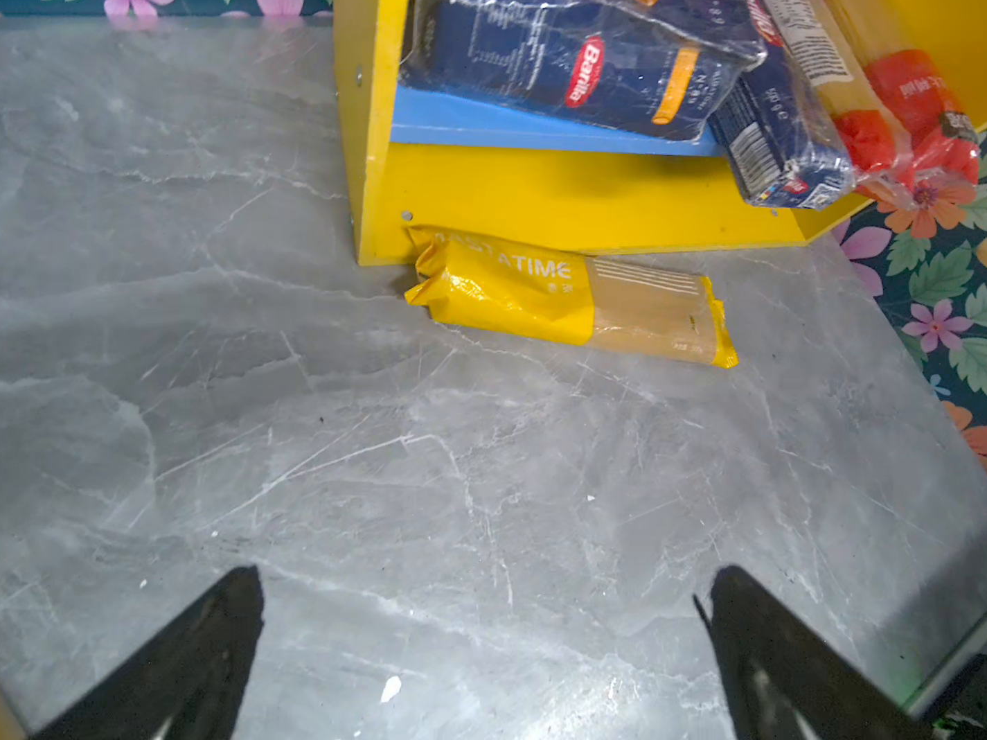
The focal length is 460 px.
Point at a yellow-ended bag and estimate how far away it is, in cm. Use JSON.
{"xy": [492, 285], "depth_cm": 34.9}
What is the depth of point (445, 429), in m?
0.344
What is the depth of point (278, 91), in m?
0.413
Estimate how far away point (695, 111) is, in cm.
28.4
